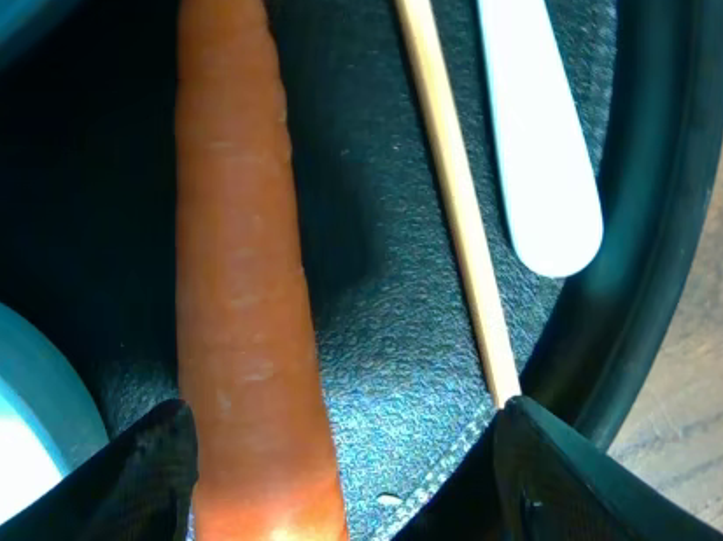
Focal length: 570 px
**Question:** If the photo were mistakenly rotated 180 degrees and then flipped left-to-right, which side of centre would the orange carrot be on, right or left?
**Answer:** left

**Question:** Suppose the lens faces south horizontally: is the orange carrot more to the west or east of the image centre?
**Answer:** east

